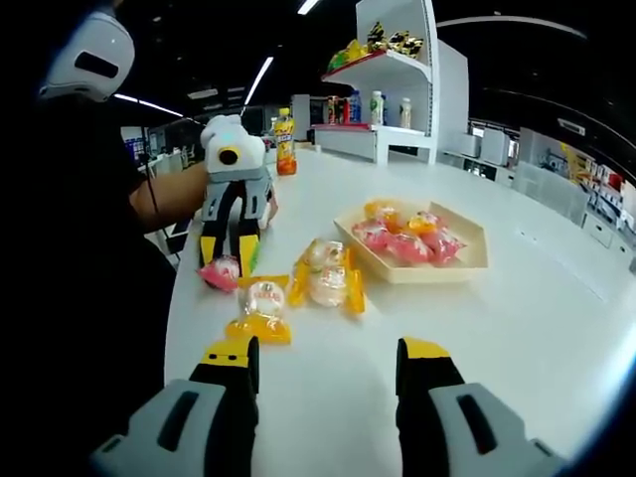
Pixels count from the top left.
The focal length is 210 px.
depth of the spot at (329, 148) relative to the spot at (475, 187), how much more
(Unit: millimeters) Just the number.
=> 555
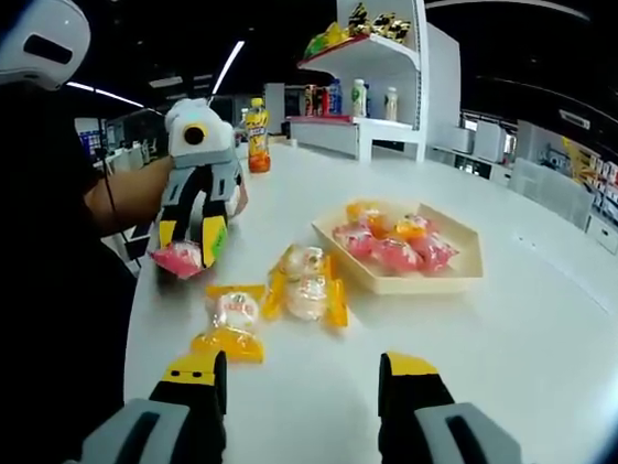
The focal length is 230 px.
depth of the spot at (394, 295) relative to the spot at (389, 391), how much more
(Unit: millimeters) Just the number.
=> 131
